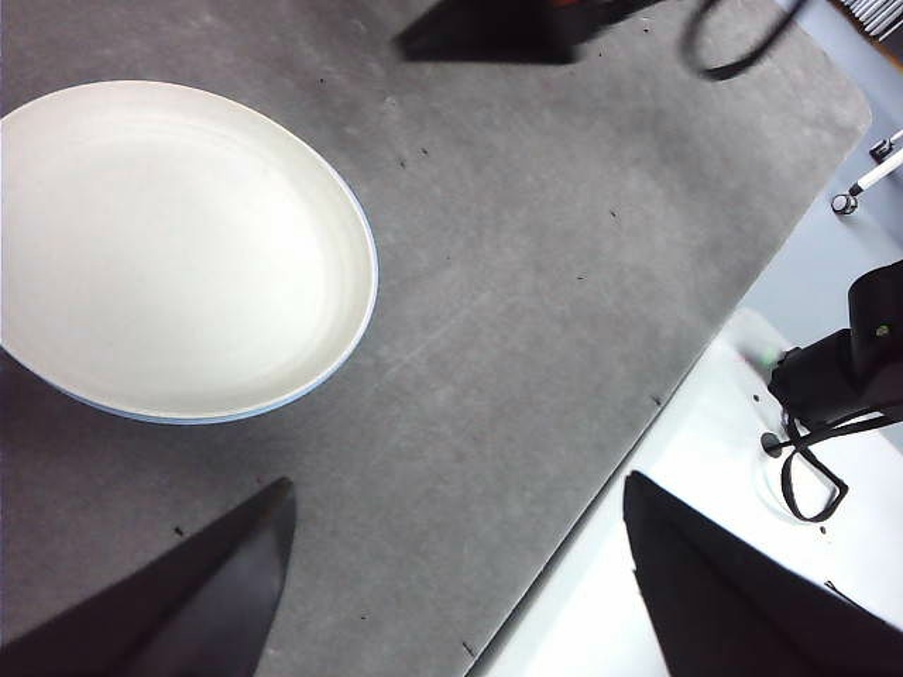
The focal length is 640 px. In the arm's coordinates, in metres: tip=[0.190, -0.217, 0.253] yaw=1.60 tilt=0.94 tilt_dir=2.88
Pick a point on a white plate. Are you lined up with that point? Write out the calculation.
White plate: at (189, 254)
Going straight down, the gripper lands at: (295, 628)
Gap right in the image ≈ -0.082 m
Gap up in the image ≈ 0.178 m
Image right, in the arm's axes = (cos(yaw), sin(yaw)) = (cos(1.60), sin(1.60)) = (-0.029, 1.000)
Image up, in the arm's axes = (-sin(yaw), cos(yaw)) = (-1.000, -0.029)
Move = gap right · image right + gap up · image up = -0.082 · (-0.029, 1.000) + 0.178 · (-1.000, -0.029) = (-0.176, -0.087) m
Target = tip + move = (0.190, -0.217) + (-0.176, -0.087) = (0.014, -0.304) m
Distance to move = √((-0.176)² + (-0.087)²) = 0.196 m
Lined up (within 0.02 m)? 0.196 ≥ 0.02, so no
